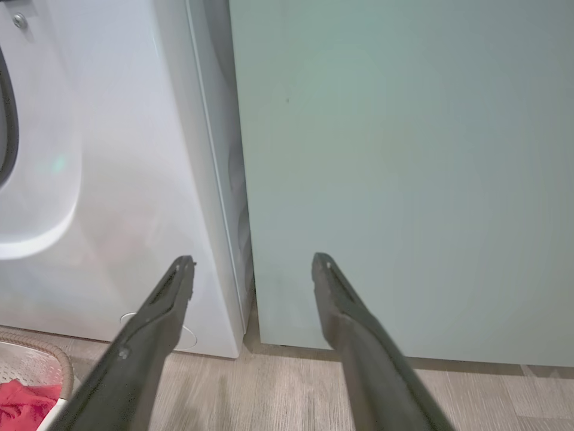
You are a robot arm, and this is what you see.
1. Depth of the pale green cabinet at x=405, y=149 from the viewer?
8 in.
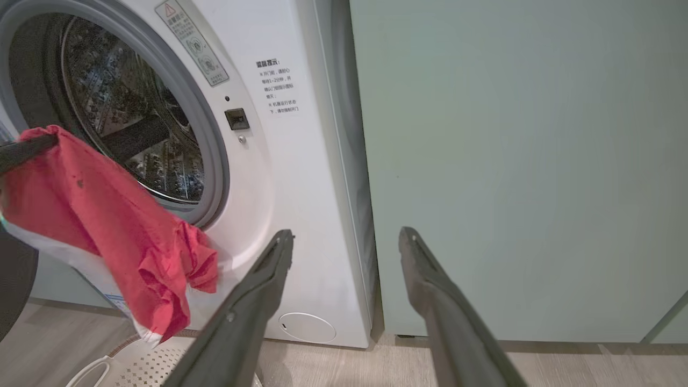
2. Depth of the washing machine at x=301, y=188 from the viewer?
12 in.
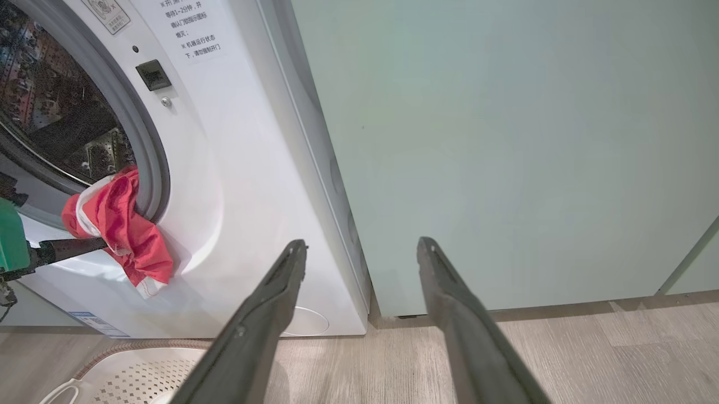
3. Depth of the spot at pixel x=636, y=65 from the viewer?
8 in.
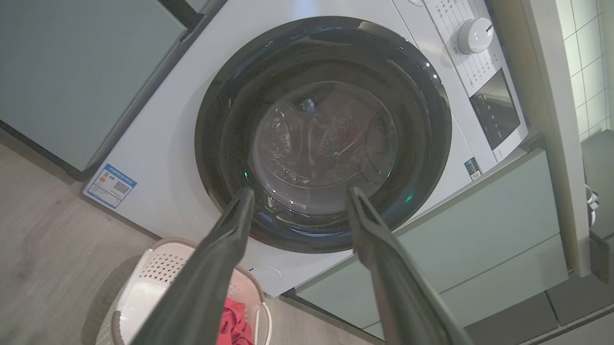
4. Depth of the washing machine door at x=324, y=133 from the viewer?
19 in.
